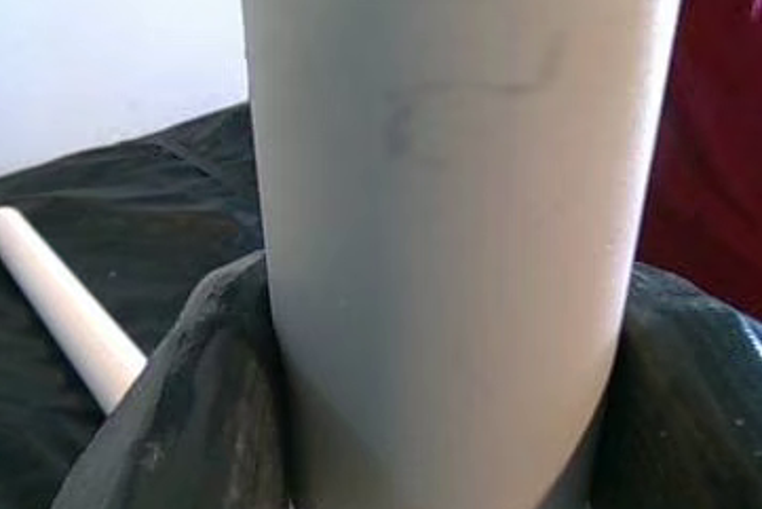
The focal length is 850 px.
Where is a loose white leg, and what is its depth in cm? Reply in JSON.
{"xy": [60, 294], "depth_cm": 54.2}
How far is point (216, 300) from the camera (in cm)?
8.2
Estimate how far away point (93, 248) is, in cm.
63.8
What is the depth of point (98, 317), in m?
0.523
